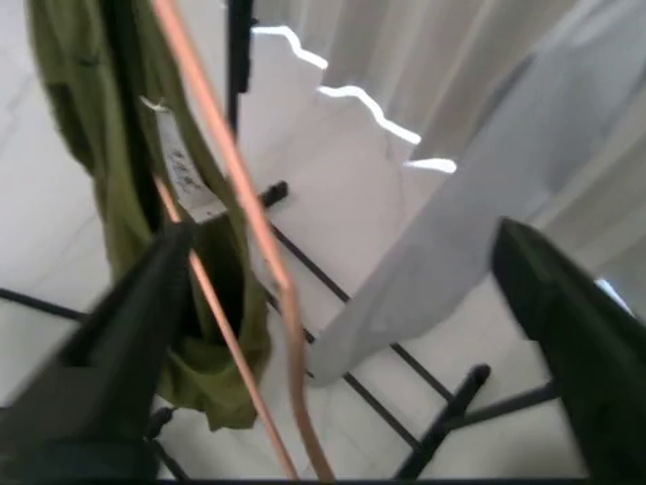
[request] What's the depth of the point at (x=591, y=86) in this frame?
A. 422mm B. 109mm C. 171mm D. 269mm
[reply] D.
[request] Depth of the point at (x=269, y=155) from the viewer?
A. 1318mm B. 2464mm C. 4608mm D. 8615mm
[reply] A.
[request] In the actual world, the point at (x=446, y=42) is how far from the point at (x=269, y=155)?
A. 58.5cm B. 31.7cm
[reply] A.
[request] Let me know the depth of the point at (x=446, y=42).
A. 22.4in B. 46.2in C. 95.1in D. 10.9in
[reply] B.
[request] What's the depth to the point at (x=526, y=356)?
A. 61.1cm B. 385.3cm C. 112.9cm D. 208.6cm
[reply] C.
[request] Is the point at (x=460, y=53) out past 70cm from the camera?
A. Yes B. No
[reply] A.
